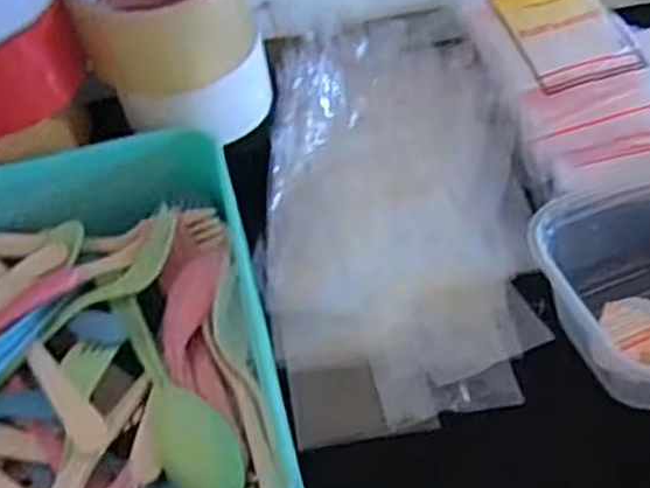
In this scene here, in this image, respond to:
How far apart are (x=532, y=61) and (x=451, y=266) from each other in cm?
14.0

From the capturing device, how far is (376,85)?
535mm

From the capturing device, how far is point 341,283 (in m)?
0.46

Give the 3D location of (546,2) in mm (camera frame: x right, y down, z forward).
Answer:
(148, -161, 534)

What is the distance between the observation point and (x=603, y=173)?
465 millimetres

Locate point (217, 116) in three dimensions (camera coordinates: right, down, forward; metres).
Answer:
(-0.062, -0.074, 0.481)

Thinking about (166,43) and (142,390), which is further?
(166,43)

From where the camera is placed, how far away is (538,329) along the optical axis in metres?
0.43

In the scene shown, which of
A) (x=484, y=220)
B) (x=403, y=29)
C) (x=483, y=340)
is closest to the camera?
(x=483, y=340)

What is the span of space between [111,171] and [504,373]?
0.808ft

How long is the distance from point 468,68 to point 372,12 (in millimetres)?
91

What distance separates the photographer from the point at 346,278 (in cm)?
46.6

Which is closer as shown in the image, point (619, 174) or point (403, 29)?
point (619, 174)

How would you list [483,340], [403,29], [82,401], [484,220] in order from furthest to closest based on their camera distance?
[403,29] > [484,220] > [483,340] > [82,401]

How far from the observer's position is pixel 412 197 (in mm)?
499

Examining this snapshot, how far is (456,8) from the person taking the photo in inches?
21.81

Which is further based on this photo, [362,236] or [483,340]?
[362,236]

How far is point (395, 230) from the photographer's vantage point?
1.597 ft

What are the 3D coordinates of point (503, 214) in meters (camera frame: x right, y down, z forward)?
(0.107, -0.018, 0.485)

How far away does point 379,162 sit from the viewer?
51.1 centimetres

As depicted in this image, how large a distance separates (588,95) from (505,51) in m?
0.06

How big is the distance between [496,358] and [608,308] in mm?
72

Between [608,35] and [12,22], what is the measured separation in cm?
34.1
